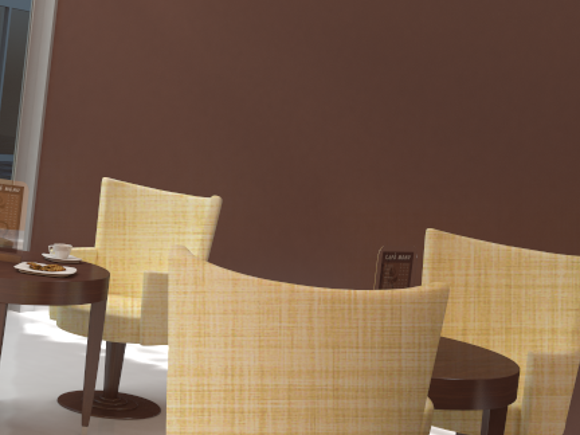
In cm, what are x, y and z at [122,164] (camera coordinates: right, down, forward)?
(-100, -32, 710)

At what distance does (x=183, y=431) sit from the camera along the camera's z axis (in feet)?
10.2

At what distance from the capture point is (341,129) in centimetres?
634

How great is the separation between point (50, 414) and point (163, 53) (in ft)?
8.39

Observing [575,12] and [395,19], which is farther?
[395,19]

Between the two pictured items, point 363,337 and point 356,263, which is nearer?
point 363,337

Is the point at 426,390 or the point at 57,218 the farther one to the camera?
the point at 57,218

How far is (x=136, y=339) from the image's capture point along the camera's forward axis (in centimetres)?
520

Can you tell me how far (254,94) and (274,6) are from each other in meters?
0.50

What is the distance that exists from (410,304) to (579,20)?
9.95ft

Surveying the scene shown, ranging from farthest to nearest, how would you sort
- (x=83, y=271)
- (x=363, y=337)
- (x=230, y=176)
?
(x=230, y=176) → (x=83, y=271) → (x=363, y=337)

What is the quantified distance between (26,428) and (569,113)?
2.82 meters

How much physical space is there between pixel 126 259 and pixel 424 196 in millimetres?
1527

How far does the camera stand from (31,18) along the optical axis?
23.9ft

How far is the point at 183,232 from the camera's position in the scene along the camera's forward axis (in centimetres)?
565

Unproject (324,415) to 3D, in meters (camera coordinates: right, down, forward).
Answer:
(0.08, 0.48, 2.94)

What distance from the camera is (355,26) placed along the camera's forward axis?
6297 millimetres

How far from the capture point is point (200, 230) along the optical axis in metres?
5.52

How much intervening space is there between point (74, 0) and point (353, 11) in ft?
6.42

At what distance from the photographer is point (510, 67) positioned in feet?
19.0

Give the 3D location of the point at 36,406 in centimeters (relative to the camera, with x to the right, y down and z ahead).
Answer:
(-113, 84, 528)

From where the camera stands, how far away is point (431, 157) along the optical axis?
238 inches

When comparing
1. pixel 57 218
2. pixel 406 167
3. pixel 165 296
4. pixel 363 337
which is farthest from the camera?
pixel 57 218
